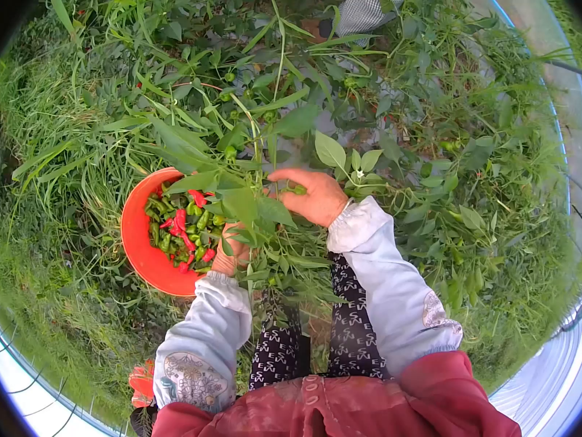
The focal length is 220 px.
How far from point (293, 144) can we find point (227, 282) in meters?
0.502

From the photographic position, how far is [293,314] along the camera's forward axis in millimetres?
553

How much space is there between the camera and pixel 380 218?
0.282m

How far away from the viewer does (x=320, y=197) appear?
0.302 metres

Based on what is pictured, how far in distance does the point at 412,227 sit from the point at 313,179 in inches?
9.47

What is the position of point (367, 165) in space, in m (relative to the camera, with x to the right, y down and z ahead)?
(0.123, -0.086, 0.342)

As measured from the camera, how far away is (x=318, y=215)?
306 millimetres

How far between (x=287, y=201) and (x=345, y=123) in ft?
1.086

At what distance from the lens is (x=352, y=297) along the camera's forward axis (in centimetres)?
42.4

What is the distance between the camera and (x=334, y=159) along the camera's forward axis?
33.8 cm

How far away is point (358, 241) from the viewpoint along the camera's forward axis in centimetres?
27.9

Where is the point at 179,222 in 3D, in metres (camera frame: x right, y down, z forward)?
(-0.281, 0.009, 0.515)

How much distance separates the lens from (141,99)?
1.171 ft

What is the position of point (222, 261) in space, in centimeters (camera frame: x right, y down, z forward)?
(-11.5, 7.3, 36.0)

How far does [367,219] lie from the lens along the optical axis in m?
0.273
